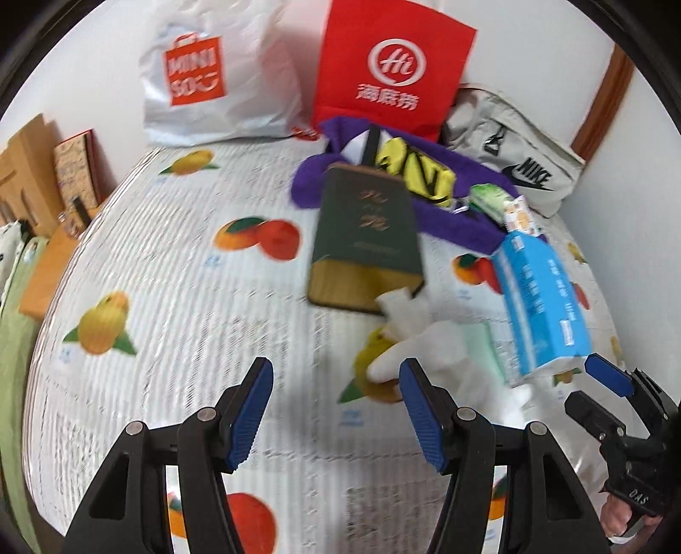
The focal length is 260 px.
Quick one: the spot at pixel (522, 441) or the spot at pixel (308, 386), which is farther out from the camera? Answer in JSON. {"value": "spot at pixel (308, 386)"}
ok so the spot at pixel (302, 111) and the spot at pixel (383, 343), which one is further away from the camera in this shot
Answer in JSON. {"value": "spot at pixel (302, 111)"}
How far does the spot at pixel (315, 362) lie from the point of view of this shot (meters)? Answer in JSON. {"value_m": 0.185}
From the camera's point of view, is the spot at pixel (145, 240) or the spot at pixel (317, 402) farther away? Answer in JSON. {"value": "spot at pixel (145, 240)"}
